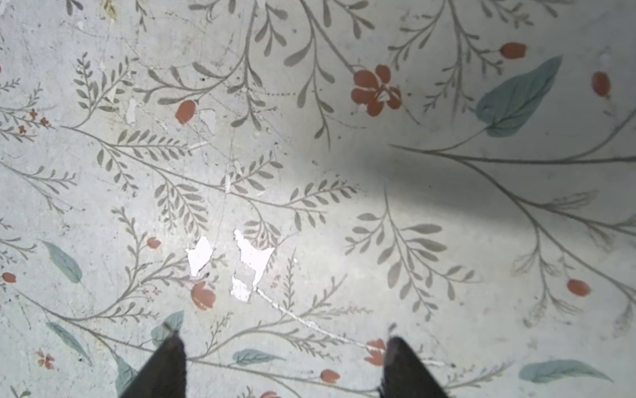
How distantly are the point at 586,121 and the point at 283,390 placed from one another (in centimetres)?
16.2

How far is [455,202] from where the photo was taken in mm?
155

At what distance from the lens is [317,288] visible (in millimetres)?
172

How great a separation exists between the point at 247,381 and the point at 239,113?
4.63 inches

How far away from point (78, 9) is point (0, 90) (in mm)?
56

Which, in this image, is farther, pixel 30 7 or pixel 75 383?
pixel 75 383

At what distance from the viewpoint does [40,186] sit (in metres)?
0.174

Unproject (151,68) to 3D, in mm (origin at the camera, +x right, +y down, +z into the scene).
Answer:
(-72, -53, 152)

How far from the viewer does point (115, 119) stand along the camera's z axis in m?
0.160

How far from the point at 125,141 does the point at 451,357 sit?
16.5cm

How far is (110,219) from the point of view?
17.5 centimetres

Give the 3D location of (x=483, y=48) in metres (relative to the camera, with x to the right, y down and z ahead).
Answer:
(0.059, -0.051, 0.137)

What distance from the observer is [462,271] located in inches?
6.40

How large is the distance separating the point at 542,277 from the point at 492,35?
0.088 metres

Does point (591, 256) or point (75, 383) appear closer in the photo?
point (591, 256)

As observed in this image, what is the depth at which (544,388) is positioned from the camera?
17.2cm

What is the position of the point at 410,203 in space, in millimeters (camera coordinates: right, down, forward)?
(36, 1, 157)

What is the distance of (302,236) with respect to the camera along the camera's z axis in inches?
6.54

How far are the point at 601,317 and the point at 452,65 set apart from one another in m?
0.106

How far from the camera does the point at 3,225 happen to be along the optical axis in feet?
0.599
